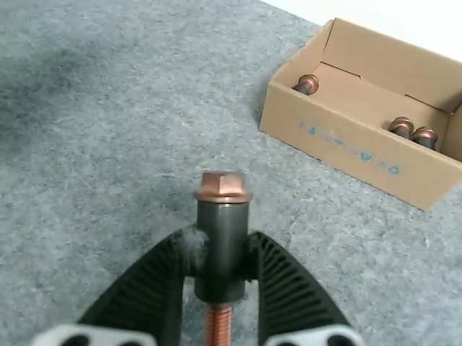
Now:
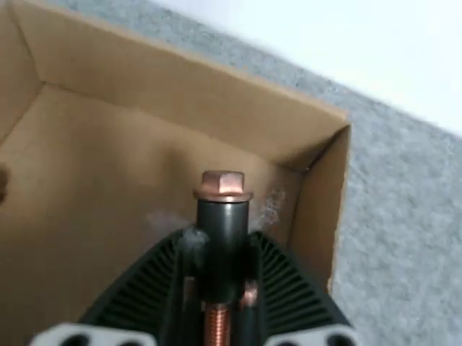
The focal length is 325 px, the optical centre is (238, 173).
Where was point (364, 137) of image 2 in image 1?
out of view
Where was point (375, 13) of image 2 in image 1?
out of view
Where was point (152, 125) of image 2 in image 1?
[366, 79]
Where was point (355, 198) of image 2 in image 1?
out of view
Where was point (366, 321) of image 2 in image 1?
out of view
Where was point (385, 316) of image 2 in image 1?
out of view
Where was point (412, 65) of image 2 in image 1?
out of view
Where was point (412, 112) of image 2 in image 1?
out of view
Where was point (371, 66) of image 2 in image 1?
out of view
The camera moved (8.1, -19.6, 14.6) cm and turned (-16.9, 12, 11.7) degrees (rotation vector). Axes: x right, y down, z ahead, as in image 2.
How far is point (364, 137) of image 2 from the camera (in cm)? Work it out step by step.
In image 1: out of view, so can't triangulate
Estimated depth ≈ 21.1 cm
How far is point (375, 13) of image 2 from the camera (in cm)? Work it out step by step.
In image 1: out of view, so can't triangulate
Estimated depth ≈ 17.3 cm
